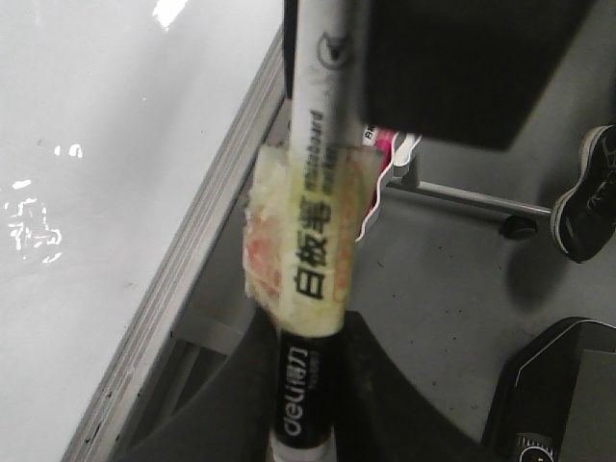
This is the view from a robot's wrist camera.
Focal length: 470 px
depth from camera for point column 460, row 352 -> About 102cm.
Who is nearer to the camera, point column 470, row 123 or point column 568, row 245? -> Point column 470, row 123.
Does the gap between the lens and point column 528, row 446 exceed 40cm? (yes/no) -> Yes.
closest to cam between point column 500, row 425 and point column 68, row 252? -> Point column 68, row 252.
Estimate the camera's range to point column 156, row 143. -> About 22cm.
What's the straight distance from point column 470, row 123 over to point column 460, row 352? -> About 104cm.
